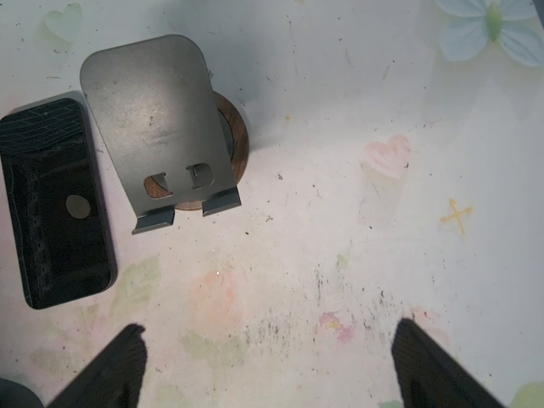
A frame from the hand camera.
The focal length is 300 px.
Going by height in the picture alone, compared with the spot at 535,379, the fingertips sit higher.
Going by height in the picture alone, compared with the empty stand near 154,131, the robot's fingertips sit lower.
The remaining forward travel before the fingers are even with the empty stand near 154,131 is 107mm.
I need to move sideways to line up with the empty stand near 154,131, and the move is 63mm to the left.
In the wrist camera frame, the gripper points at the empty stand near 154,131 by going up.
